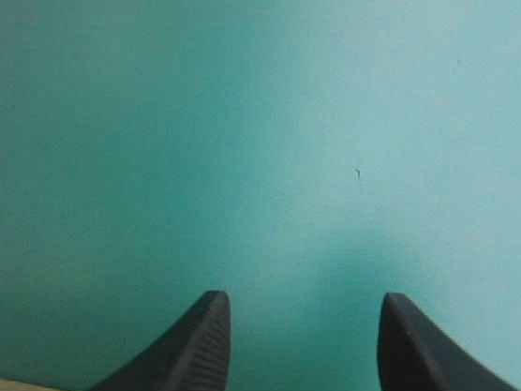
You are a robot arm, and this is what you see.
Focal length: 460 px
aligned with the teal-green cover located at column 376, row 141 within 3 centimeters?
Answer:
No.
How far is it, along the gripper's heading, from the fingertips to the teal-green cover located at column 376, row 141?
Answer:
17.4 centimeters.
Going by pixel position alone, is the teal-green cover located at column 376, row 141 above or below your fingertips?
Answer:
Above.
